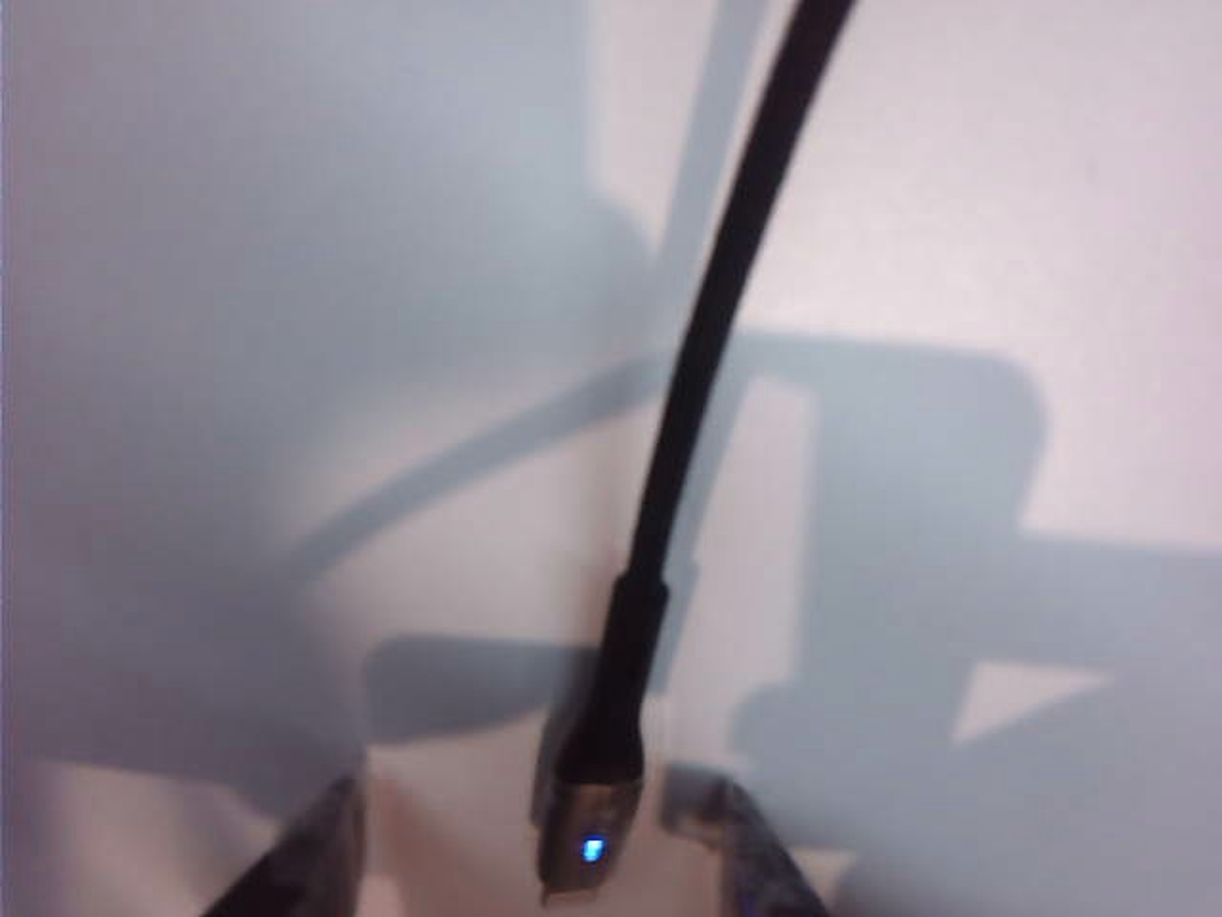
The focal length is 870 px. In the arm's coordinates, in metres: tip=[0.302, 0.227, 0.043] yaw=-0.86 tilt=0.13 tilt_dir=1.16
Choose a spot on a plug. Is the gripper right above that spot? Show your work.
Plug: at (596, 805)
Going straight down, the gripper lands at: (544, 775)
Gap right in the picture ≈ 0.006 m
Gap up in the picture ≈ -0.002 m
Picture right, in the arm's axes = (cos(yaw), sin(yaw)) = (cos(-0.86), sin(-0.86)) = (0.652, -0.758)
Picture up, in the arm's axes = (-sin(yaw), cos(yaw)) = (0.758, 0.652)
Move = gap right * picture right + gap up * picture up = 0.006 * (0.652, -0.758) + (-0.002) * (0.758, 0.652) = (0.002, -0.006) m
Goal = tip + move = (0.302, 0.227) + (0.002, -0.006) = (0.304, 0.221) m
Length of the move = sqrt(0.002^2 + (-0.006)^2) = 0.006 m
Lined up (within 0.02 m)? 0.006 < 0.02, so yes
